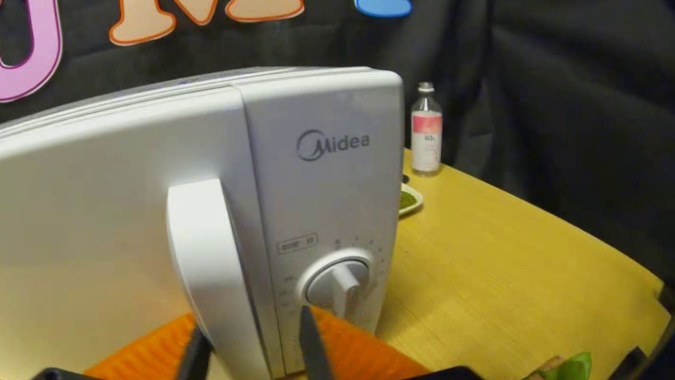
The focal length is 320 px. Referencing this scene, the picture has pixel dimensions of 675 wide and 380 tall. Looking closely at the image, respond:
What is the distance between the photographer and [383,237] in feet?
0.52

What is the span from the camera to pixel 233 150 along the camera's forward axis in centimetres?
10.6

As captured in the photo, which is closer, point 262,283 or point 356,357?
point 356,357

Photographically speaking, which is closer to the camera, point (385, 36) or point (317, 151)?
point (317, 151)

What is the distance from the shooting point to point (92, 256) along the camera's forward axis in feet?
0.32

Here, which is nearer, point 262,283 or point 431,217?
point 262,283

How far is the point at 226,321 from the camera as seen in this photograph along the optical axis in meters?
0.10

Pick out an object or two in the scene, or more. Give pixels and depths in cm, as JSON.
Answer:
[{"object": "door handle", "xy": [214, 281], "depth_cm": 9.3}]

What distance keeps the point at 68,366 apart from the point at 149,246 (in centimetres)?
14.2

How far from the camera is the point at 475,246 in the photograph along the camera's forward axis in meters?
0.36

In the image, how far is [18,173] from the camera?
0.229 feet

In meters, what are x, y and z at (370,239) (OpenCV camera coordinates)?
(0.017, 0.028, 0.154)

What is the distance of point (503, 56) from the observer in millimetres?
651

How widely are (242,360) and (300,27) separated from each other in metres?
0.55

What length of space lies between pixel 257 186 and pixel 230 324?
63 mm

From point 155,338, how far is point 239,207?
7.1 centimetres

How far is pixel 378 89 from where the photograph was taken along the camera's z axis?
0.12 m

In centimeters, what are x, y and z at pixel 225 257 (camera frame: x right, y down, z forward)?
(-3.5, 2.5, 9.4)
